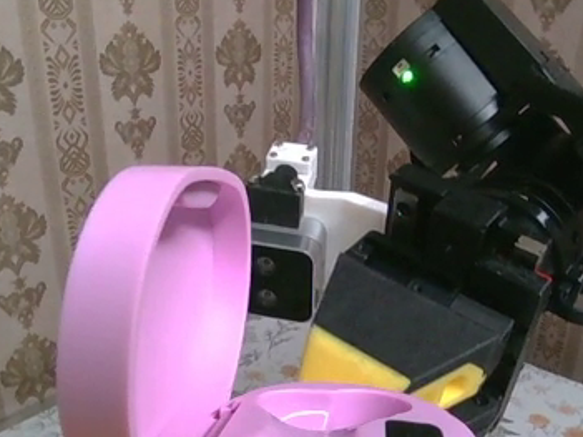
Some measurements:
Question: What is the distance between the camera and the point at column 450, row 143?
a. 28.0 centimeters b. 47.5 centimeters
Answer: a.

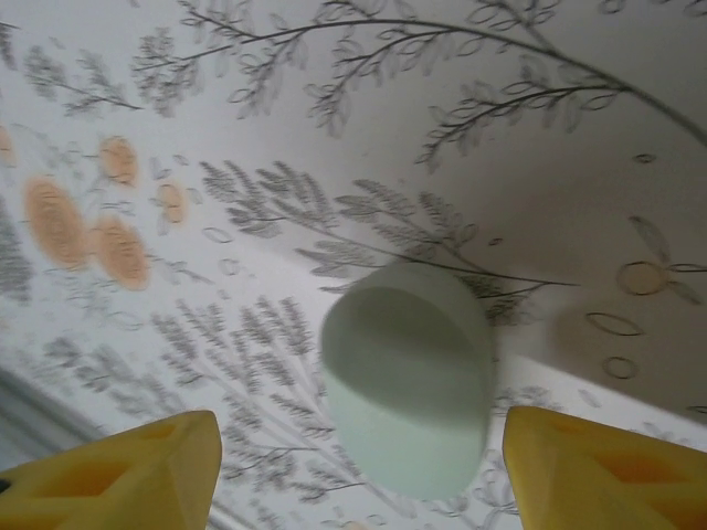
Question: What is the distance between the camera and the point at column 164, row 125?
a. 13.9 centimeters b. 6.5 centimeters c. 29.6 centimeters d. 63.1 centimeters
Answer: a.

